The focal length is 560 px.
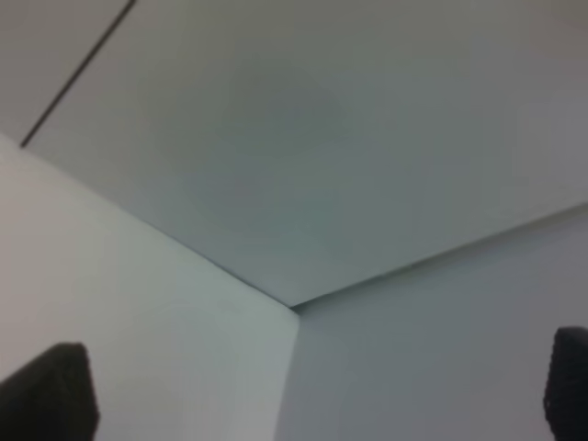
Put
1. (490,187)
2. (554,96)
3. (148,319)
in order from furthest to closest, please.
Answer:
1. (148,319)
2. (490,187)
3. (554,96)

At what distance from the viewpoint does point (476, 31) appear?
0.399 meters

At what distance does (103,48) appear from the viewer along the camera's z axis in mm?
467

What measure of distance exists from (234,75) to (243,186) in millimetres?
146

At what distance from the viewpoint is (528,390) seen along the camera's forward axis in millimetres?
489

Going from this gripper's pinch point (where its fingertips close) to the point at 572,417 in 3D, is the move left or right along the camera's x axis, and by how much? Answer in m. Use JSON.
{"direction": "right", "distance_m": 0.051}

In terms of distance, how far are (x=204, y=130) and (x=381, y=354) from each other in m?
0.327

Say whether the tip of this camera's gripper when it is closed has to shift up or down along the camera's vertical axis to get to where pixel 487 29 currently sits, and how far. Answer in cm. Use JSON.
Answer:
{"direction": "up", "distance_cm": 16.4}

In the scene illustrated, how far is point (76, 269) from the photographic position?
0.603m

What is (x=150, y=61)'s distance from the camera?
0.469 metres

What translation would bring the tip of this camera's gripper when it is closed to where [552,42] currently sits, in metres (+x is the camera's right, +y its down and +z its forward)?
(0.177, -0.155, 0.276)

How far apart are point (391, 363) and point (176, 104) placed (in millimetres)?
364

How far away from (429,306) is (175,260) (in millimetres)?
308

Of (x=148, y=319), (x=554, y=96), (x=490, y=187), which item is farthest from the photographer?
(x=148, y=319)

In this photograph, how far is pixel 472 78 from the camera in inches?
16.99

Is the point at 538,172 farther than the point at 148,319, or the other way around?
the point at 148,319

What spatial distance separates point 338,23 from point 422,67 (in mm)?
73

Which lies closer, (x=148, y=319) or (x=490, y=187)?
(x=490, y=187)

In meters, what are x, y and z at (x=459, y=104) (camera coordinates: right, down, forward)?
(0.132, -0.094, 0.453)

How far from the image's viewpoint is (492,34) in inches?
15.68

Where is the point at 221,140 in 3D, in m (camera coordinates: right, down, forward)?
(-0.071, -0.077, 0.533)

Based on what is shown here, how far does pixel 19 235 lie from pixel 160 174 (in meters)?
0.154

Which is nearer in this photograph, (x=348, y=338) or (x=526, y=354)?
(x=526, y=354)

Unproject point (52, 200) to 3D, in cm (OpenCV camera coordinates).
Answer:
(-26.5, -2.2, 61.5)

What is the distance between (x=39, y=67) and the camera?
0.498 metres

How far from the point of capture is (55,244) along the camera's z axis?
0.597m

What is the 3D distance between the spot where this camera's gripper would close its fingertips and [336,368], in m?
0.593
